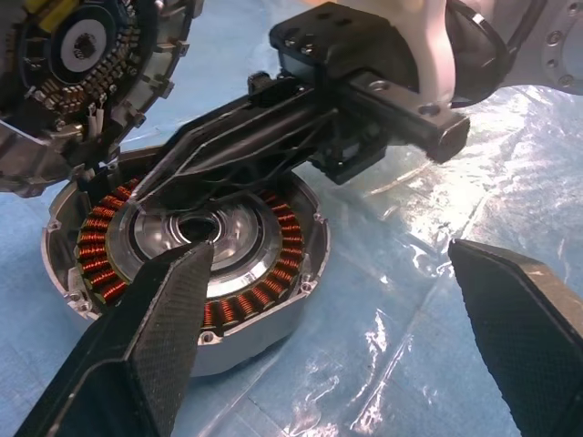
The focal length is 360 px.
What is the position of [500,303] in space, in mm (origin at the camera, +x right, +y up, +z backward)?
(44, -18, -76)

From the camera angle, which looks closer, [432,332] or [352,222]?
[432,332]

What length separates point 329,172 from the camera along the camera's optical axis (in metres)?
0.146

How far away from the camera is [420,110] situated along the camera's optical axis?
102 millimetres

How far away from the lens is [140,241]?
11.1 cm

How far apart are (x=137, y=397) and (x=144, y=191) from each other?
72mm

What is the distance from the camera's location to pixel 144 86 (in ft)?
0.377

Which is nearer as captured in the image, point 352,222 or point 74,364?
point 74,364

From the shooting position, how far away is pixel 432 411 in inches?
4.56

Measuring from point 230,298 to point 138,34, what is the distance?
8.2 cm

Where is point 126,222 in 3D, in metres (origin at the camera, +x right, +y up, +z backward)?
(-0.054, 0.000, -0.114)

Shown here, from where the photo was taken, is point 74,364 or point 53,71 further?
point 53,71

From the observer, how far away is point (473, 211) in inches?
8.01

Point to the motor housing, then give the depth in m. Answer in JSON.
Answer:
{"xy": [272, 274], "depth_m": 0.115}

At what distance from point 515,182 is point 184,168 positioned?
22.0 cm

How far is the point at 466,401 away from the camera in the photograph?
0.121 metres

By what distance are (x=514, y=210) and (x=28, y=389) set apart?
0.242 meters

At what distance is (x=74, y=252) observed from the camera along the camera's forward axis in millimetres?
109
